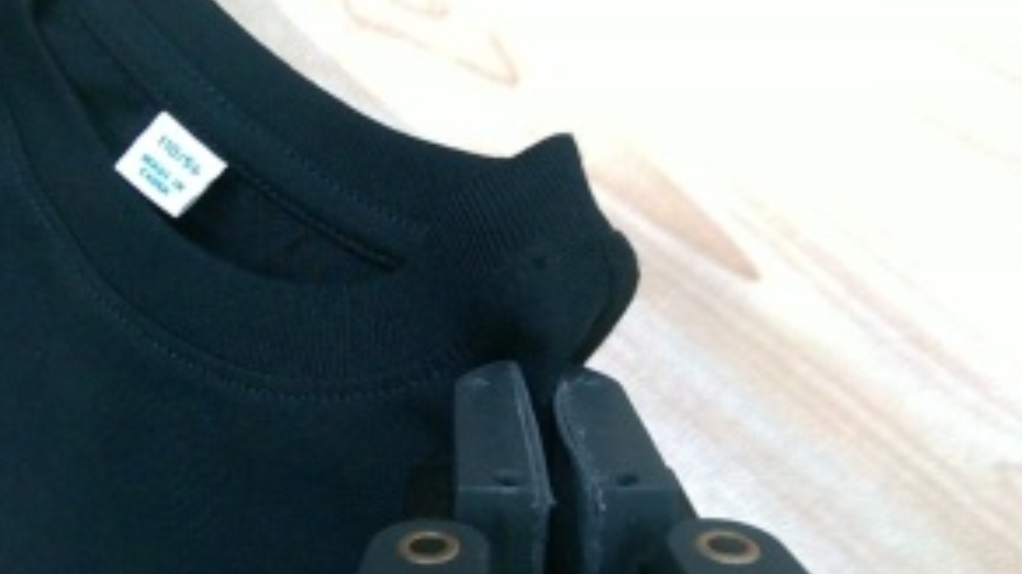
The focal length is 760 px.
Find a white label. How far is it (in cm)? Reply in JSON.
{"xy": [169, 166], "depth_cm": 12.5}
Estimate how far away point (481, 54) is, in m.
0.18
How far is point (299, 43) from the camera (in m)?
0.18
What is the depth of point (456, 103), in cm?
17.5
